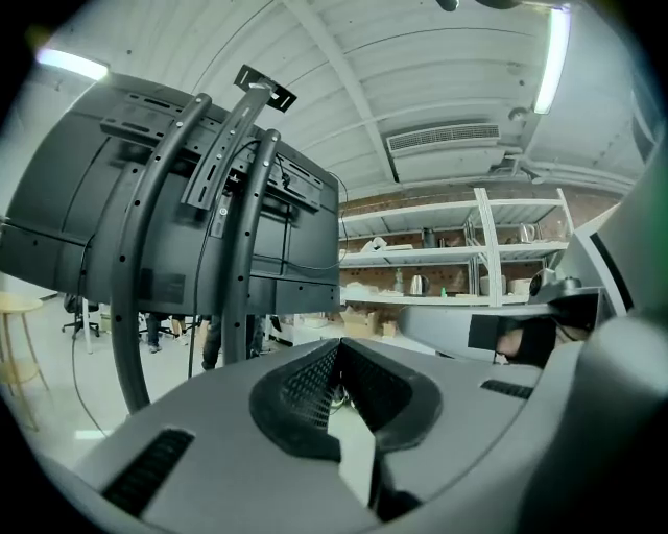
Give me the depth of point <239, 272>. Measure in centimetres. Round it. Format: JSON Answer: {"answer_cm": 28}
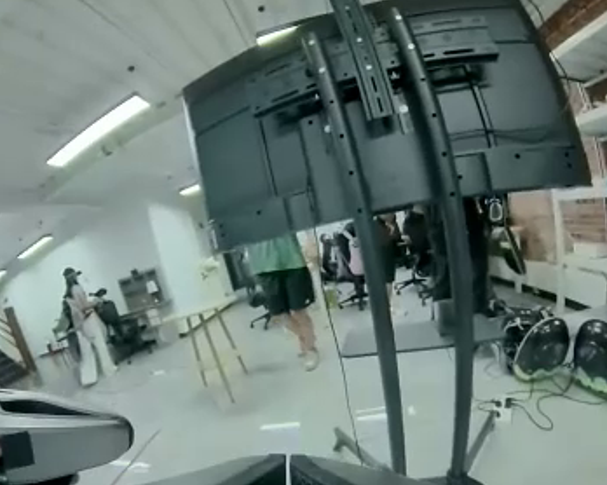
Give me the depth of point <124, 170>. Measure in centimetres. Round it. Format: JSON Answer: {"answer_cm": 362}
